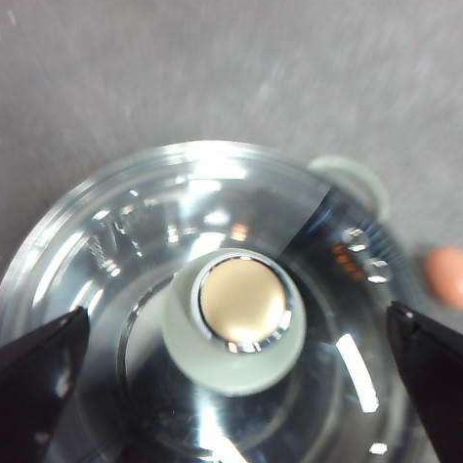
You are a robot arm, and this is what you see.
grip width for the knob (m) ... 0.039
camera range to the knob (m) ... 0.193
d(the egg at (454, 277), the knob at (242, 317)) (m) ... 0.279
